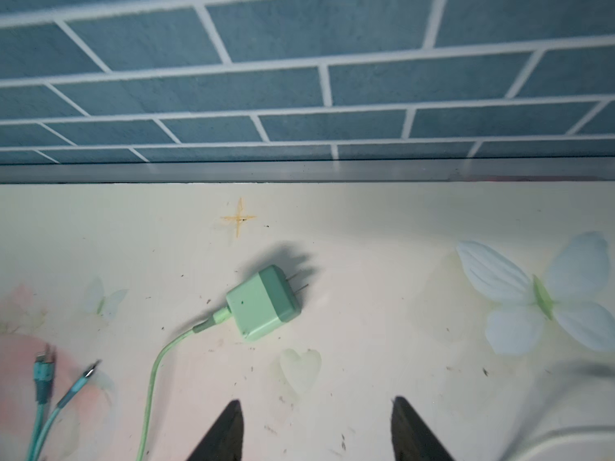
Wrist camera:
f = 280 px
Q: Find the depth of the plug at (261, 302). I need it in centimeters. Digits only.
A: 20.8
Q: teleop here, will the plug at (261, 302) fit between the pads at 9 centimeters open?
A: Yes
